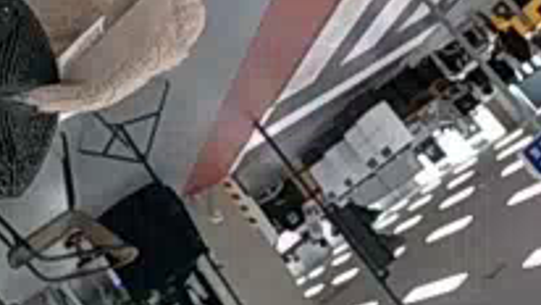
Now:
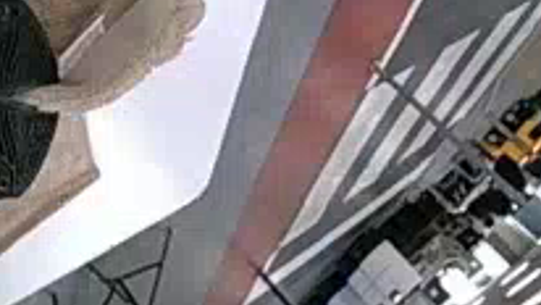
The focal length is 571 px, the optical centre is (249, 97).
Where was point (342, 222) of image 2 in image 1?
[341, 82]
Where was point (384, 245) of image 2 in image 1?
[381, 106]
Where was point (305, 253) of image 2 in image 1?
[303, 109]
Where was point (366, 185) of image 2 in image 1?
[365, 49]
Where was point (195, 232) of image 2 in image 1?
[193, 85]
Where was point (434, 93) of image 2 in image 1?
out of view
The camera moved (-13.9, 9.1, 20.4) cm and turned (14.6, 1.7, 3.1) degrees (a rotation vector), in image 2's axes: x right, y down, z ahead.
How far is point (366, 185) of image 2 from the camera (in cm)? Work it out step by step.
Match in image 1: (365, 49)
Lens distortion: small
With the camera's turn undone = (365, 49) rotated by (-14.6, -1.7, -3.1) degrees = (350, 190)
Parallax in x = 350 - 366 = -16 px
Pixels from centre = 350 - 249 = 101 px
Depth = (focal length × move right - pixels from centre × move ahead) / parallax = (571 × (-13.9) - 101 × 20.4) / (-16) = (-7936.9 - 2060.4) / (-16) = -9997.3 / (-16) = 624.8 cm
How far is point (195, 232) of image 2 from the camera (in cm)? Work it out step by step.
Match in image 1: (193, 85)
Lens distortion: small
With the camera's turn undone = (193, 85) rotated by (-14.6, -1.7, -3.1) degrees = (177, 237)
Parallax in x = 177 - 195 = -18 px
Pixels from centre = 177 - 249 = -72 px
Depth = (focal length × move right - pixels from centre × move ahead) / parallax = (571 × (-13.9) - (-72) × 20.4) / (-18) = (-7936.9 - (-1468.8)) / (-18) = -6468.1 / (-18) = 359.3 cm
